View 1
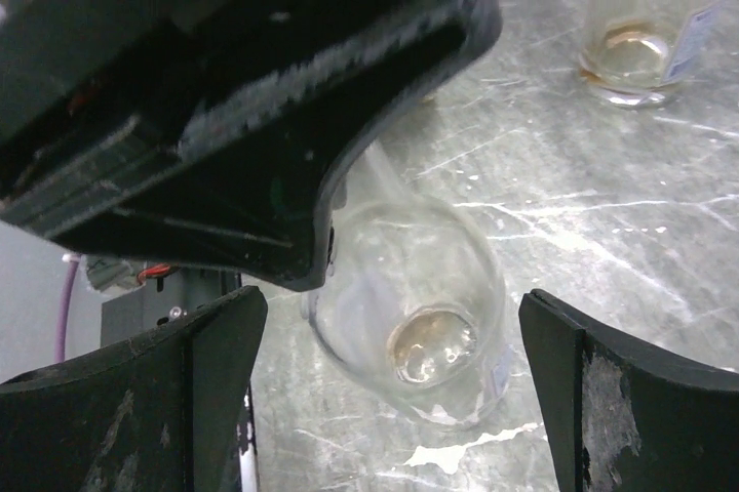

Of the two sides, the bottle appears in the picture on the right.
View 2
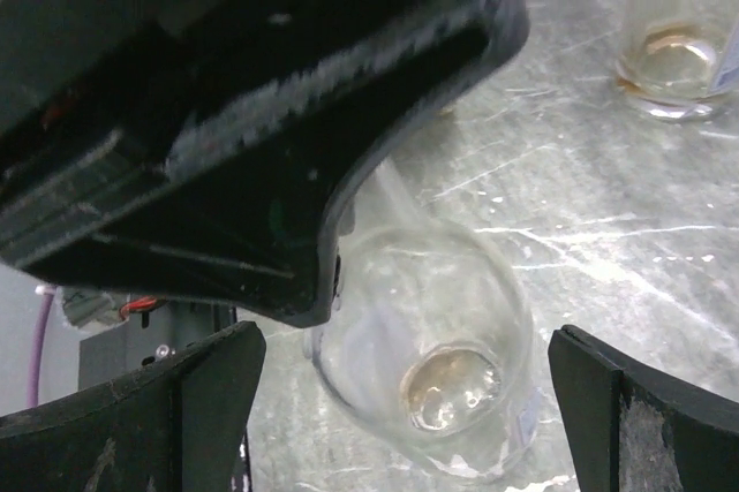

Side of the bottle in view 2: right.
